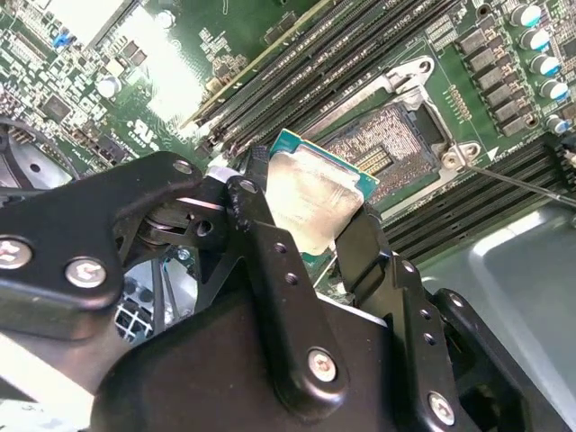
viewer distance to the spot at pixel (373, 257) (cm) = 12.7
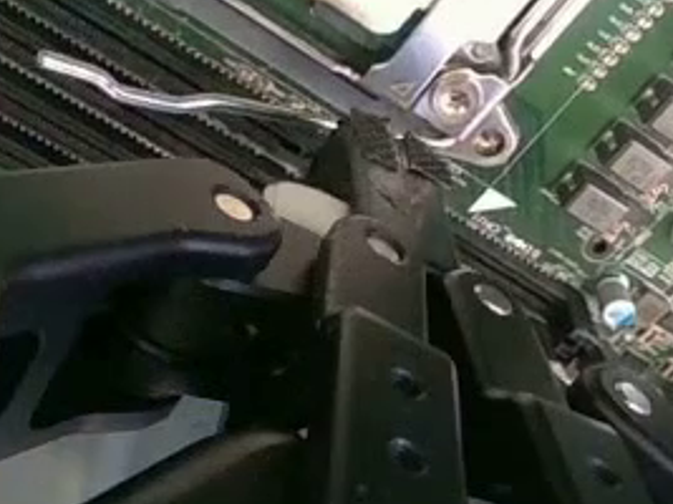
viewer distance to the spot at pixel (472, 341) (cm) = 11.5
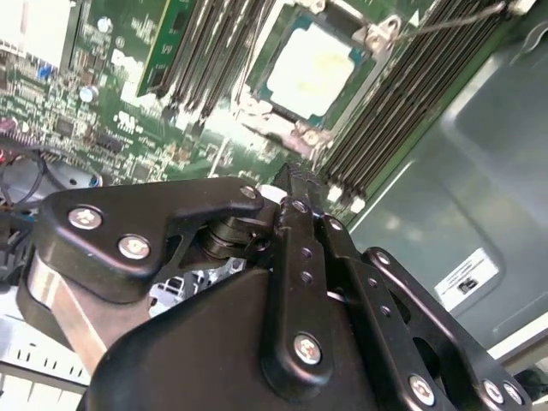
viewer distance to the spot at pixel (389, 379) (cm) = 6.6
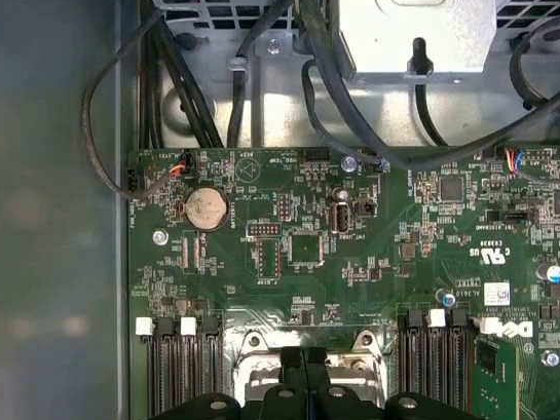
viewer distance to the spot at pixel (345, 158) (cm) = 20.3
